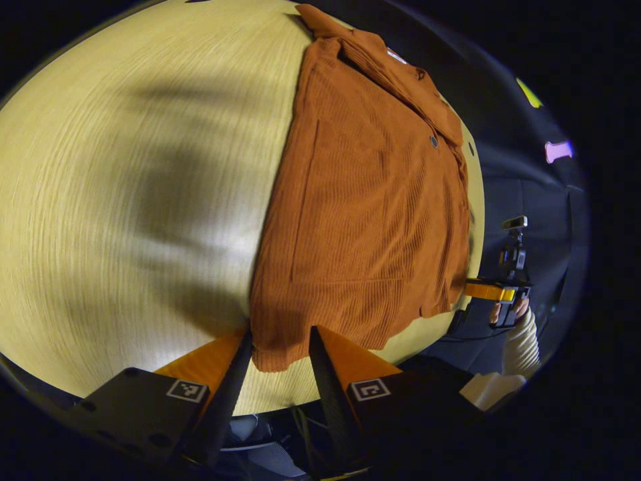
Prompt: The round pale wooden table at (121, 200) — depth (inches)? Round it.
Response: 3 in from the camera.

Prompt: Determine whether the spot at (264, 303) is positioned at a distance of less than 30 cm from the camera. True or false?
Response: true

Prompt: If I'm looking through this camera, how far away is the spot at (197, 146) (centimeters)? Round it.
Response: Its depth is about 10 cm.

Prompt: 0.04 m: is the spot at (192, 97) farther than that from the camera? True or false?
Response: true

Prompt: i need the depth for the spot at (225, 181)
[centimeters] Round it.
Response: The camera is 11 cm from the spot at (225, 181).

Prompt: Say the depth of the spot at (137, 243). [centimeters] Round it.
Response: The spot at (137, 243) sits about 9 cm away.

